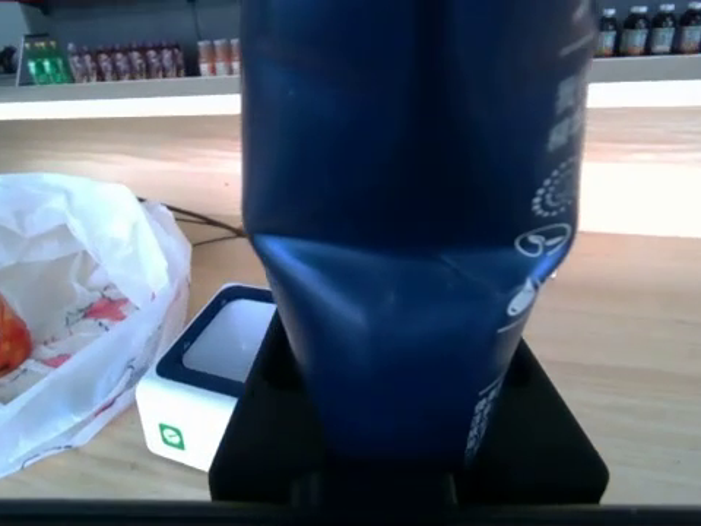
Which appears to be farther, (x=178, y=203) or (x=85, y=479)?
(x=178, y=203)

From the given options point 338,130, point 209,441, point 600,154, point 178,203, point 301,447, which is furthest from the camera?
point 178,203

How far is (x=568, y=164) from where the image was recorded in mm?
52

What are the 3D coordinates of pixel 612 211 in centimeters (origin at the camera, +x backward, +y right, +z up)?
(-51.9, 28.5, 5.6)

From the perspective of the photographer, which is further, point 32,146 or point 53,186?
point 32,146

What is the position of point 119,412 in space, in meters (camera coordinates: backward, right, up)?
(-0.358, -0.175, -0.114)

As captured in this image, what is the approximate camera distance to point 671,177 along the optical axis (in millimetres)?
488

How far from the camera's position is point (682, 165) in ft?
1.581

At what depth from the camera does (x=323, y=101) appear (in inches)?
1.92

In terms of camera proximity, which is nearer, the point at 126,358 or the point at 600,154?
the point at 126,358

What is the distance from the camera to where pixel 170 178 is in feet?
2.183

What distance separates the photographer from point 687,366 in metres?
0.404

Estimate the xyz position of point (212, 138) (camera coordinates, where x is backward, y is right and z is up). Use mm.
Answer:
(-615, -178, 161)

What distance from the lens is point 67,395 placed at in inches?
13.79

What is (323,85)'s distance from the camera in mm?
48

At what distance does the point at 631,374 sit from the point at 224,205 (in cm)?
51.6

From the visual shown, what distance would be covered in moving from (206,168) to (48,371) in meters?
0.319

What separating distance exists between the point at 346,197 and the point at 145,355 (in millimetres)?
390

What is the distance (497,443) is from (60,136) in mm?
778

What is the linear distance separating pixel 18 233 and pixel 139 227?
0.128 m

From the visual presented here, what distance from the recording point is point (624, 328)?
0.454 metres

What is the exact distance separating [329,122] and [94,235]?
1.719 ft

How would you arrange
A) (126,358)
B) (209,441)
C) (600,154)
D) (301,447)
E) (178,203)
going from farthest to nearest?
1. (178,203)
2. (600,154)
3. (126,358)
4. (209,441)
5. (301,447)
